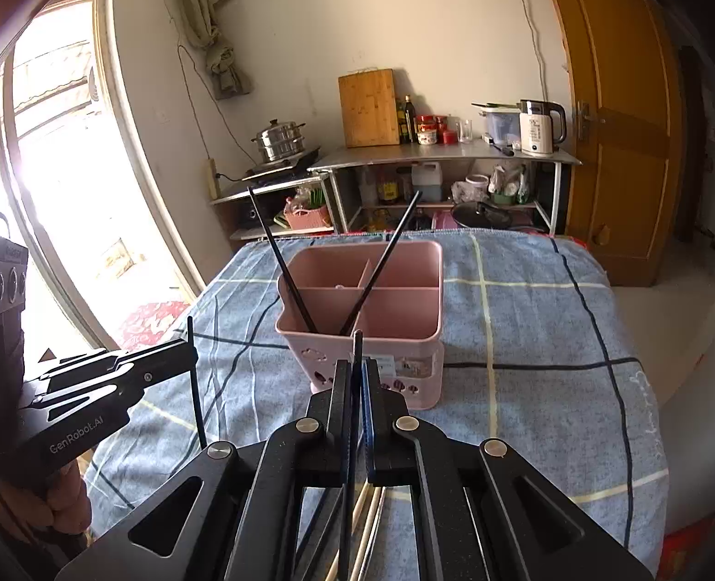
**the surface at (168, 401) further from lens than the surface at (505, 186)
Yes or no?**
No.

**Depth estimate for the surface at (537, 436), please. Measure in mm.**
Around 206 mm.

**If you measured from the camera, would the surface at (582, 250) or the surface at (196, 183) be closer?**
The surface at (582, 250), it seems.

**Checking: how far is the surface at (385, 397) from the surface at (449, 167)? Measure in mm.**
1563 mm or so.

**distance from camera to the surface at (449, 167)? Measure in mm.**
Its depth is about 1393 mm.

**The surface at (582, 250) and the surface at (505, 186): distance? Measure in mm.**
Approximately 1043 mm.

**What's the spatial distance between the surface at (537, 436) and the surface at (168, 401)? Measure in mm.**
roughly 474 mm

